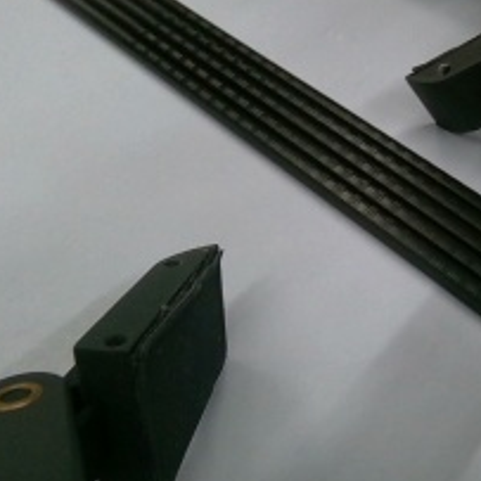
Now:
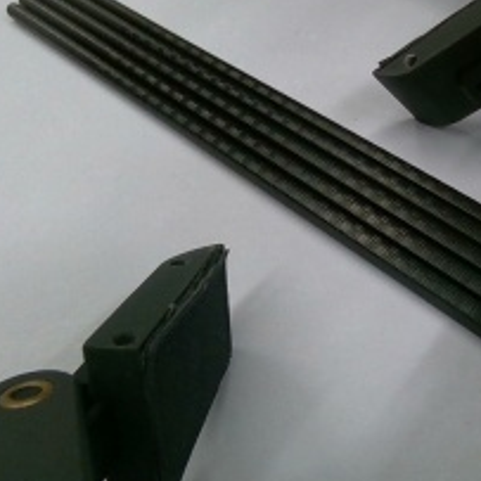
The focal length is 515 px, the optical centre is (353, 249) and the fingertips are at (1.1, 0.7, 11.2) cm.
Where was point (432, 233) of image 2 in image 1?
[453, 228]
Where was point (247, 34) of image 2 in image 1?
[279, 28]
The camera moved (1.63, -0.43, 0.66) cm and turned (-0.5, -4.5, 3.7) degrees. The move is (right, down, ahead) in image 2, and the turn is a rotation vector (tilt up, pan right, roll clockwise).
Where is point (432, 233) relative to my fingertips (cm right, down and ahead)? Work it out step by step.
Match in image 1: (453, 228)
Lens distortion: small
With the camera's turn undone = (453, 228) rotated by (0.5, 4.5, -3.7) degrees = (494, 215)
Parallax in x = 494 - 432 = 62 px
Pixels from centre = 494 - 353 = 141 px
Depth = (focal length × move right - pixels from centre × move ahead) / parallax = (515 × 1.63 - 141 × 0.66) / 62 = (839.45 - 93.06) / 62 = 746.39 / 62 = 12.0 cm
Right of the camera = (x - centre x) × depth / focal length = (432 - 353) × 12.0 / 515 = 1.8 cm
Down from the camera = (y - centre y) × depth / focal length = (233 - 249) × 12.0 / 515 = -0.4 cm
From the fingertips = (right, down, depth) - fingertips = (1.8, -0.4, 12.0) - (1.1, 0.7, 11.2) = (0.7, -1.1, 0.8) cm
Between the fingers? maybe
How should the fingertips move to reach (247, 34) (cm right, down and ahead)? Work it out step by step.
Match in image 1: (279, 28)
Lens distortion: small
With the camera's turn undone = (279, 28) rotated by (0.5, 4.5, -3.7) degrees = (306, 29)
Parallax in x = 306 - 247 = 59 px
Pixels from centre = 306 - 353 = -47 px
Depth = (focal length × move right - pixels from centre × move ahead) / parallax = (515 × 1.63 - (-47) × 0.66) / 59 = (839.45 - (-31.02)) / 59 = 870.47 / 59 = 14.8 cm
Right of the camera = (x - centre x) × depth / focal length = (247 - 353) × 14.8 / 515 = -3.0 cm
Down from the camera = (y - centre y) × depth / focal length = (34 - 249) × 14.8 / 515 = -6.2 cm
From the fingertips = (right, down, depth) - fingertips = (-3.0, -6.2, 14.8) - (1.1, 0.7, 11.2) = (-4.1, -6.9, 3.6) cm
Between the fingers? no
